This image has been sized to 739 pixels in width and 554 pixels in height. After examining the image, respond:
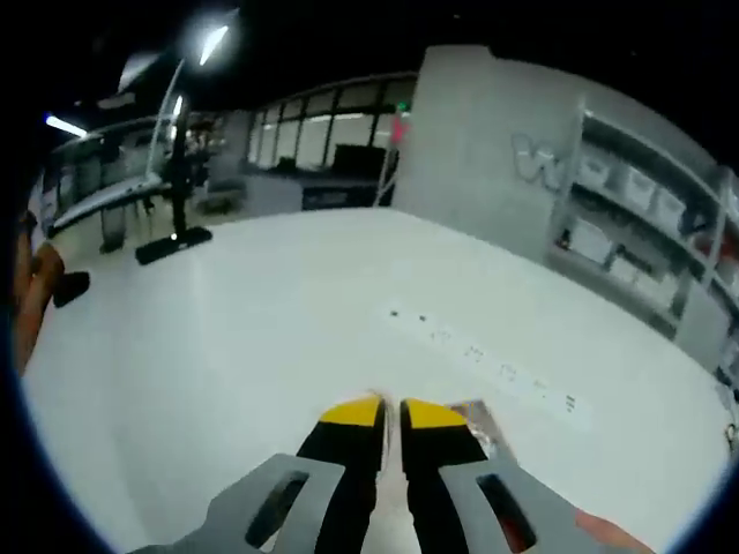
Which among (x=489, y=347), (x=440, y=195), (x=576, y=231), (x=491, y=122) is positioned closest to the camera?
(x=489, y=347)

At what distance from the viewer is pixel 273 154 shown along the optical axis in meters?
4.281

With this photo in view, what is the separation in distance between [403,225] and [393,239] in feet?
0.597

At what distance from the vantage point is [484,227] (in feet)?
7.201

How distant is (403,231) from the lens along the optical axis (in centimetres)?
67.0

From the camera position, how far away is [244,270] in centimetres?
32.4

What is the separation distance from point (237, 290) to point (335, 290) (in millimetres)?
134

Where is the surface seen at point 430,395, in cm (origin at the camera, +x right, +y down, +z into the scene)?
(3.9, 9.4, 19.3)

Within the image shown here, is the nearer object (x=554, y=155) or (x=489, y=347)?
(x=489, y=347)

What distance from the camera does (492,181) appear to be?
200.5cm

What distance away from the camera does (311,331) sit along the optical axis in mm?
240

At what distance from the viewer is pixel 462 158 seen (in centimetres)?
211.4

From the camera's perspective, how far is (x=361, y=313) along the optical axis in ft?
0.941

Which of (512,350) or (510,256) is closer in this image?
(512,350)

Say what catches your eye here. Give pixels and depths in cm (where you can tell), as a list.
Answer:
- lamp stand (173,242)
- bag (473,420): 16.8 cm

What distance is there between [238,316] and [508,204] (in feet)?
7.600

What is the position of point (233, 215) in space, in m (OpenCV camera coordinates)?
(-1.872, -0.877, 2.533)

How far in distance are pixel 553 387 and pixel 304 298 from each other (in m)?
0.318
